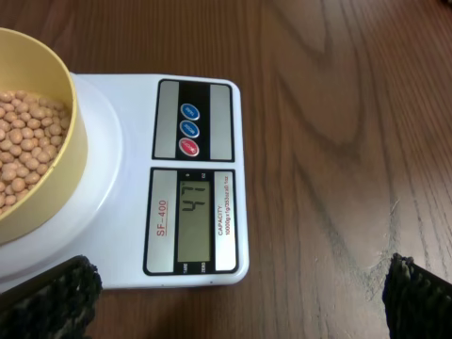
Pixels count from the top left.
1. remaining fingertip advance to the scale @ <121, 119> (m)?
0.136 meters
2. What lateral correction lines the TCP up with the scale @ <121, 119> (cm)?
left by 8.6 centimeters
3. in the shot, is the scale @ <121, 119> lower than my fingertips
no
